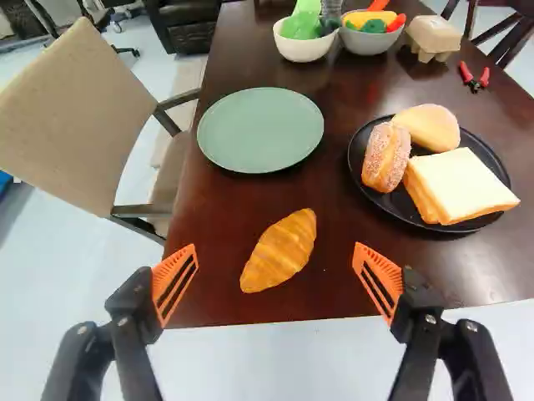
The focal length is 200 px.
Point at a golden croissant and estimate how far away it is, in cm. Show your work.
Position in the image: (281, 251)
Edges: (240, 275), (315, 230)
Apparent size = √((315 - 240)² + (275 - 230)²) = 87 px
Physical size ≈ 11.6 cm
Distance from the camera = focal length × physical size / apparent size = 200 × 11.6 / 87 = 26.7 cm
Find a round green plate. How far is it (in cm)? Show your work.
Position in the image: (260, 130)
Edges: (197, 130), (323, 130)
Apparent size = 323 - 197 = 126 px
Physical size ≈ 25.4 cm
Distance from the camera = focal length × physical size / apparent size = 200 × 25.4 / 126 = 40.3 cm
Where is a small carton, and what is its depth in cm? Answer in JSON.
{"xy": [435, 34], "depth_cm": 47.2}
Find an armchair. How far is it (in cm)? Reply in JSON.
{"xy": [83, 108], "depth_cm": 45.2}
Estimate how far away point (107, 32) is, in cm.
279.2
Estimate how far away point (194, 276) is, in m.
0.281
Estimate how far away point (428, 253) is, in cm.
27.9
